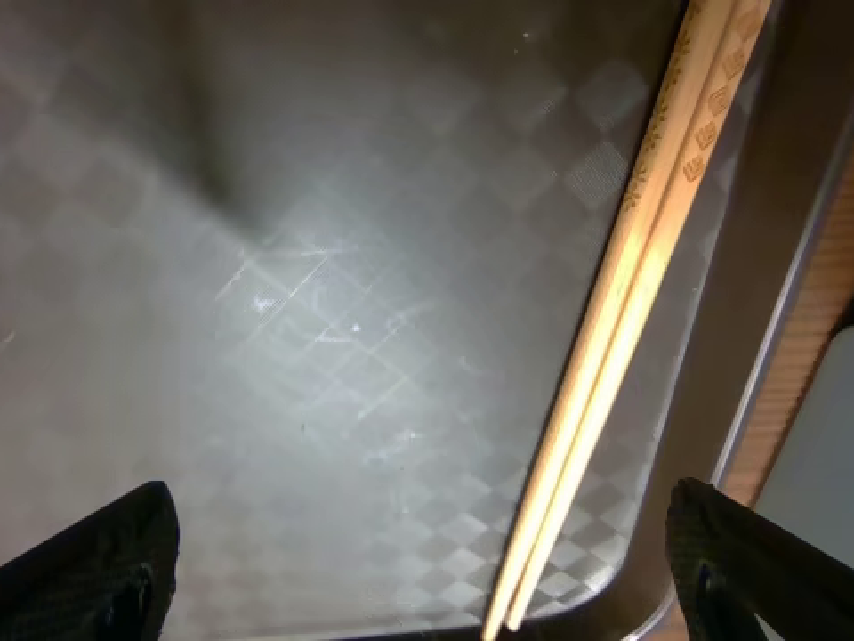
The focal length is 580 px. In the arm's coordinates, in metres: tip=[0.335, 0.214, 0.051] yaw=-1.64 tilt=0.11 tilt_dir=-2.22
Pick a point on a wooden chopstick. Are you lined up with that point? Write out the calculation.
Wooden chopstick: at (741, 34)
Going straight down, the gripper lands at: (387, 341)
Gap right in the image ≈ 0.071 m
Gap up in the image ≈ 0.072 m
Image right, in the arm's axes = (cos(yaw), sin(yaw)) = (cos(-1.64), sin(-1.64)) = (-0.069, -0.998)
Image up, in the arm's axes = (-sin(yaw), cos(yaw)) = (0.998, -0.069)
Move = gap right * image right + gap up * image up = 0.071 * (-0.069, -0.998) + 0.072 * (0.998, -0.069) = (0.067, -0.076) m
Goal = tip + move = (0.335, 0.214) + (0.067, -0.076) = (0.402, 0.138) m
Length of the move = sqrt(0.067^2 + (-0.076)^2) = 0.101 m
Lined up (within 0.02 m)? 0.101 >= 0.02, so no
